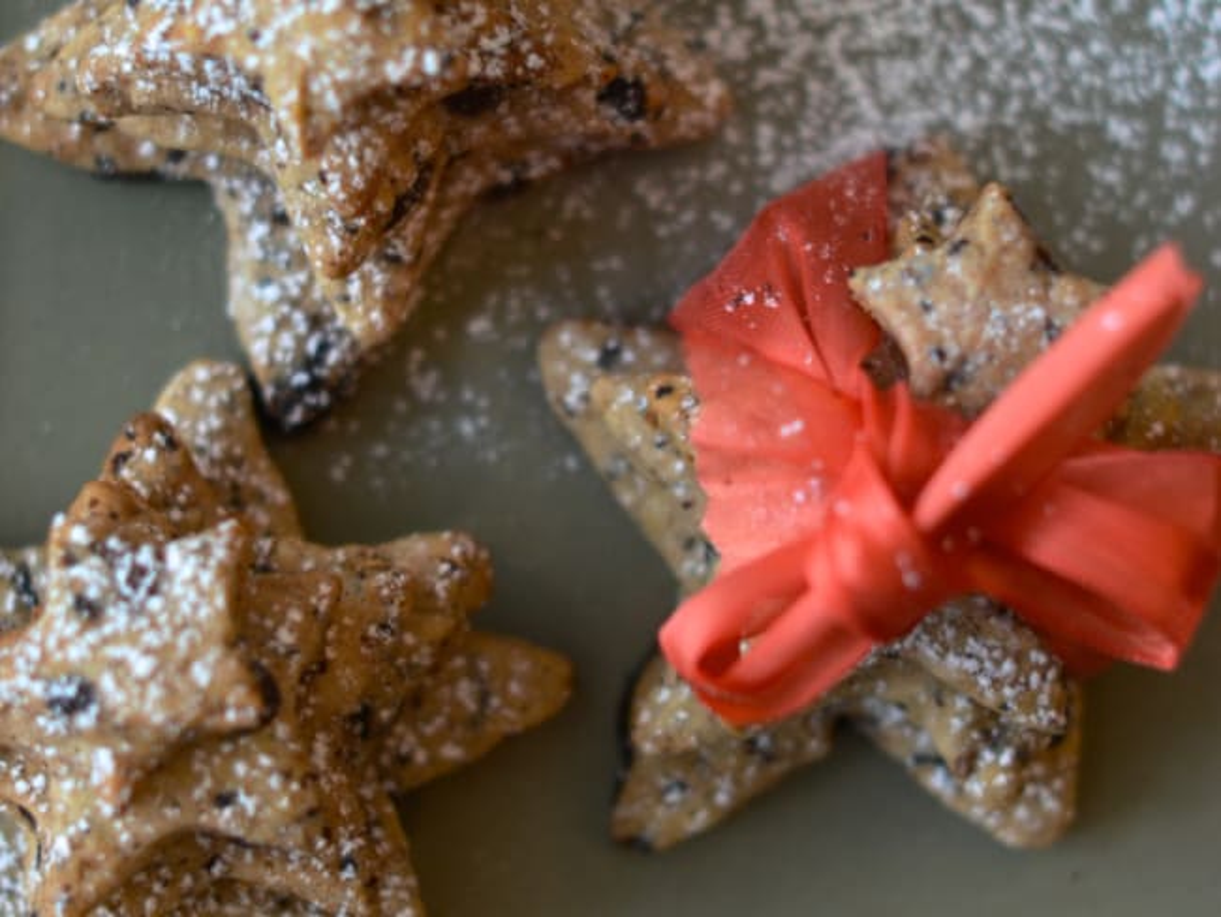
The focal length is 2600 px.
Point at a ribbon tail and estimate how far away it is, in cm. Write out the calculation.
Position in the image: (1060, 395)
Edge pixels: (925, 530), (1188, 271)
Span in pixels = √((1188 − 925)² + (530 − 271)²) = 369 px
True span ≈ 4.0 cm
Depth = focal length × true span / span in pixels = 2600 × 4.0 / 369 = 28.2 cm
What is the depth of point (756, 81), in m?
0.352
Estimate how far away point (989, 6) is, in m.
0.354
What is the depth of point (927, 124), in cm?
35.3
